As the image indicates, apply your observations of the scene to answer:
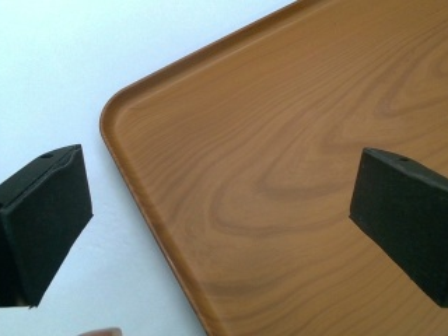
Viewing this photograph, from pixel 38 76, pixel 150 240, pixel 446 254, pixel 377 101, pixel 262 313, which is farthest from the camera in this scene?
pixel 38 76

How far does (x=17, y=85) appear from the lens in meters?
0.255

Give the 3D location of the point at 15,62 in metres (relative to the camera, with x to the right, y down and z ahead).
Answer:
(-0.195, -0.099, 0.269)

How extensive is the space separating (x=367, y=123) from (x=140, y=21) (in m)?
0.223

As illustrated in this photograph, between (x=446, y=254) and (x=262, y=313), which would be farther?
(x=262, y=313)

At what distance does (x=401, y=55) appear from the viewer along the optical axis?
0.254 m

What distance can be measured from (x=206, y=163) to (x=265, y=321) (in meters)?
0.105

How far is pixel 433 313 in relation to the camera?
0.563 feet

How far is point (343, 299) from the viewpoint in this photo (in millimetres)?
175

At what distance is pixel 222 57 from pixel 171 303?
0.193m

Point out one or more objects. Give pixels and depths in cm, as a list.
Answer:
- wooden tray (294, 140): 22.0 cm

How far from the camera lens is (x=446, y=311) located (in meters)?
0.172

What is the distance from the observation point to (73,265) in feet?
0.607

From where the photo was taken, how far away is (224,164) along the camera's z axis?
0.213 meters

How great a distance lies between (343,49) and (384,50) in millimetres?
31

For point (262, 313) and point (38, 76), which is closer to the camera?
point (262, 313)

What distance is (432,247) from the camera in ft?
0.245

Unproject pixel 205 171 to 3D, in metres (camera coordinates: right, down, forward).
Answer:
(-0.014, 0.002, 0.211)
